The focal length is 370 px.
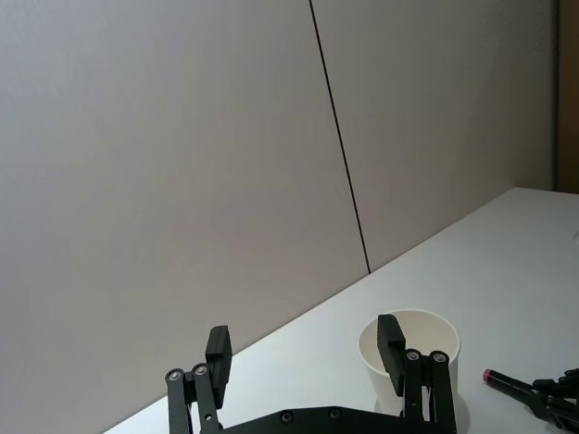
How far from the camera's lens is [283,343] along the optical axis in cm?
52.2

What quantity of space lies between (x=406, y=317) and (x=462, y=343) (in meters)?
0.146

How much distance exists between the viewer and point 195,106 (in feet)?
1.447

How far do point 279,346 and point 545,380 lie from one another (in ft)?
1.022

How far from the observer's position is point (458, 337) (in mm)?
305

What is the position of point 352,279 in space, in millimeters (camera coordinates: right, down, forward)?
(106, 106, 618)

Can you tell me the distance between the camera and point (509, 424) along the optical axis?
34.3 centimetres

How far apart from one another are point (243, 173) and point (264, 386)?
27.4cm

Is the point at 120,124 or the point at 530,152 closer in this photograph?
the point at 120,124

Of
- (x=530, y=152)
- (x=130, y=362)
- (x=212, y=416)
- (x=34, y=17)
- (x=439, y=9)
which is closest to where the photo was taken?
(x=212, y=416)

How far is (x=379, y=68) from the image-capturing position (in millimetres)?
563

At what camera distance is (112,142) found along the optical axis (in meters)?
0.402

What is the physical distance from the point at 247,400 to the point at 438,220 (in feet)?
1.554

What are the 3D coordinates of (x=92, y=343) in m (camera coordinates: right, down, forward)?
(-0.233, 0.150, 0.429)

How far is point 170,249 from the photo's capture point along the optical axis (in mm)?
457

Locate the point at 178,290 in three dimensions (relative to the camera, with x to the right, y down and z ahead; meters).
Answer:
(-0.143, 0.094, 0.470)

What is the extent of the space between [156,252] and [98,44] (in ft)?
0.783

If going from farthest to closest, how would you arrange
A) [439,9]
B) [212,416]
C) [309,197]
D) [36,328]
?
1. [439,9]
2. [309,197]
3. [36,328]
4. [212,416]

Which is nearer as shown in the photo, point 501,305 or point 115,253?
point 115,253

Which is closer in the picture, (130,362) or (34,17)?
(34,17)

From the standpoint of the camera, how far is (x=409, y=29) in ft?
1.886

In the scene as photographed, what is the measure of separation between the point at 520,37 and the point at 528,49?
0.124 feet

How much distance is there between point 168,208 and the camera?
0.446 meters
